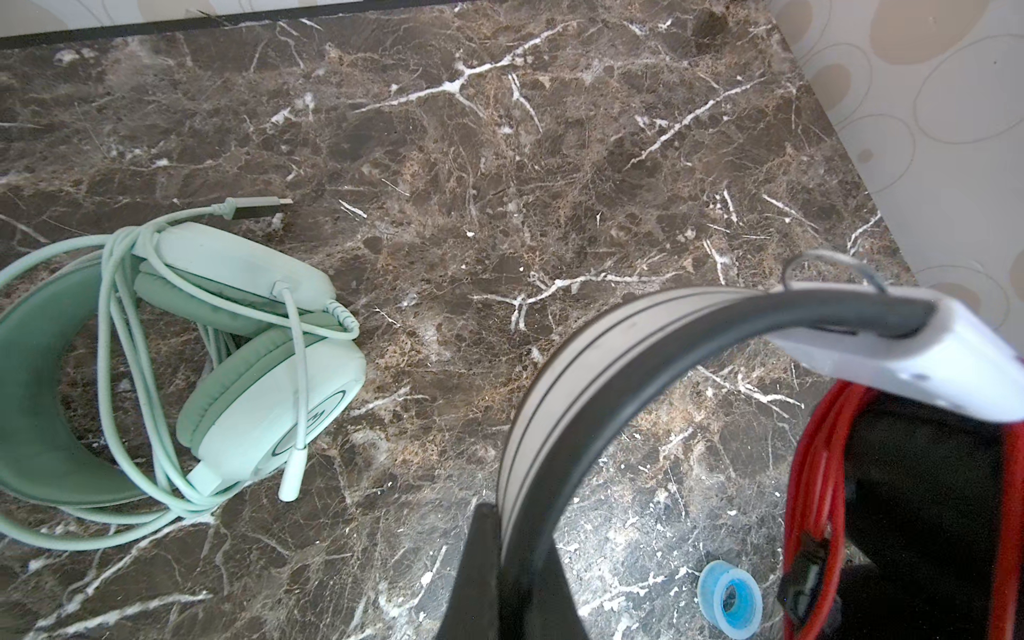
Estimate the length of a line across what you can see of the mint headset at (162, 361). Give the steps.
Real size ≈ 16.4 cm
Edge pixels: (128, 227), (201, 515)
Apparent size = sqrt((201 - 128)^2 + (515 - 227)^2) = 297 px
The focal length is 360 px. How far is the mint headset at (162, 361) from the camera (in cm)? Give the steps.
Depth = focal length * real size / apparent size = 360 * 16.4 / 297 = 19.9 cm
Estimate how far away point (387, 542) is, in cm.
26.7
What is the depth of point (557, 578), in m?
0.063
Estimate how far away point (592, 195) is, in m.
0.375
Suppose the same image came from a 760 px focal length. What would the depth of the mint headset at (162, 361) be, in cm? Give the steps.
Depth = focal length * real size / apparent size = 760 * 16.4 / 297 = 42.0 cm
